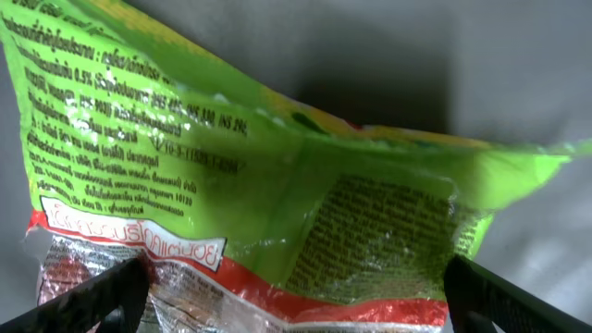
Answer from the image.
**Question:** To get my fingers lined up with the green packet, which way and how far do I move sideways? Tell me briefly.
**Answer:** About 0.2 cm right.

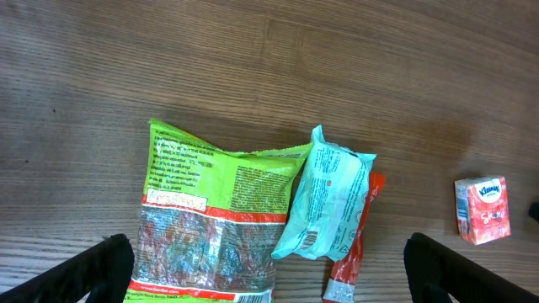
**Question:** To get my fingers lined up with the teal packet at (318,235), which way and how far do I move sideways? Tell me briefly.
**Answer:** About 4.4 cm right.

